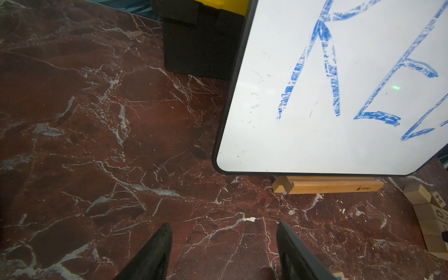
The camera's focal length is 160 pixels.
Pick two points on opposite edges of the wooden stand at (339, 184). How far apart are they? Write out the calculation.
Physical size ≈ 19.2 cm
Edges: (272, 184), (382, 185)
Size in pixels = √((382 − 272)² + (185 − 184)²) = 110 px
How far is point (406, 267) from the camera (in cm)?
28.2
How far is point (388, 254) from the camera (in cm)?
28.2
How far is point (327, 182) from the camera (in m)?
0.23
